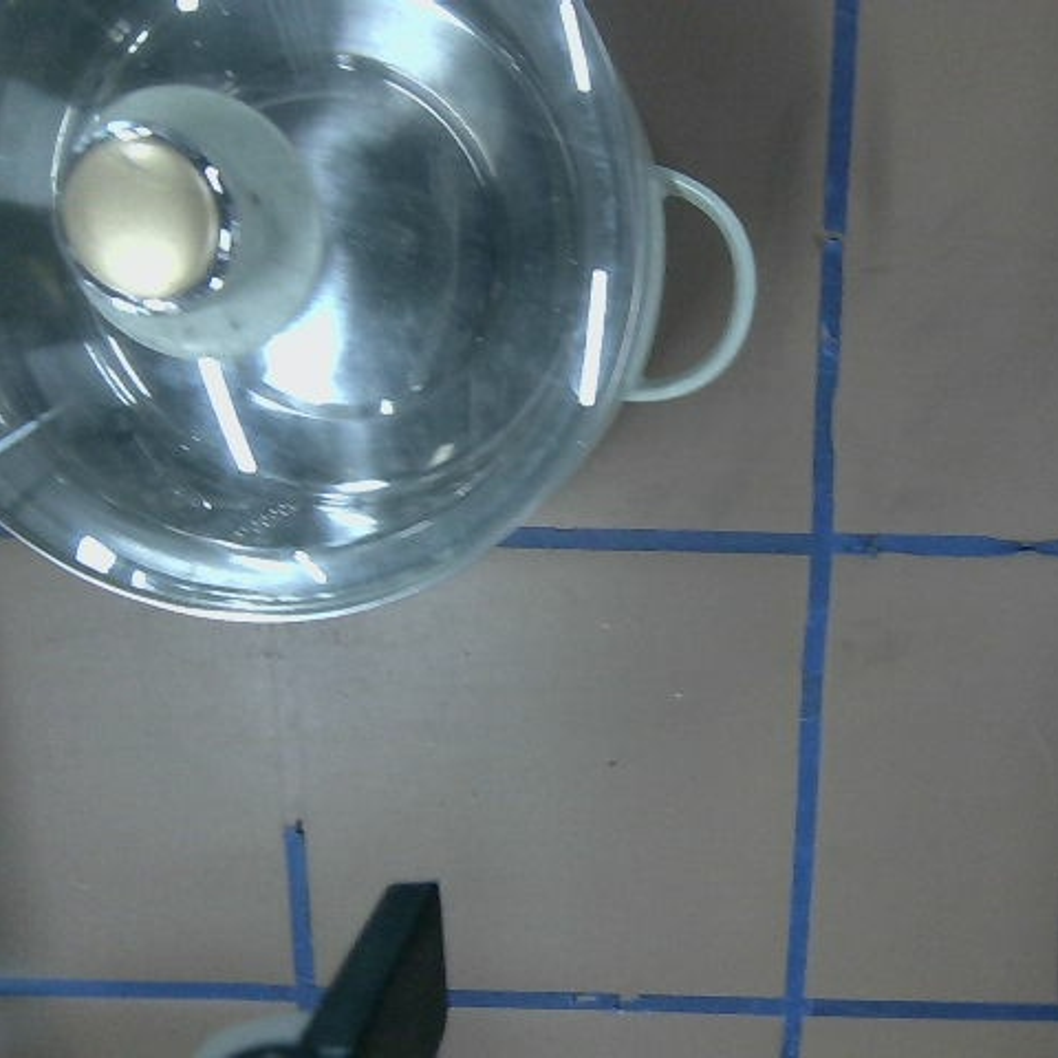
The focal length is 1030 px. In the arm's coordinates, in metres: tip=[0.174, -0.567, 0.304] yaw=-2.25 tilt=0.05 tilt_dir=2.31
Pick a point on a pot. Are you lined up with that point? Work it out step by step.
Pot: pixel (316, 265)
Going straight down, the gripper lands at: (703, 549)
Error right in the image ≈ -0.105 m
Error up in the image ≈ 0.111 m
Image right, in the arm's axes = (cos(yaw), sin(yaw)) = (cos(-2.25), sin(-2.25)) = (-0.628, -0.778)
Image up, in the arm's axes = (-sin(yaw), cos(yaw)) = (0.778, -0.628)
Move = error right * image right + error up * image up = -0.105 * (-0.628, -0.778) + 0.111 * (0.778, -0.628) = (0.152, 0.012) m
Goal = tip + move = (0.174, -0.567) + (0.152, 0.012) = (0.326, -0.555) m
Length of the move = sqrt(0.152^2 + 0.012^2) = 0.152 m
Lined up (within 0.02 m)? 0.152 >= 0.02, so no
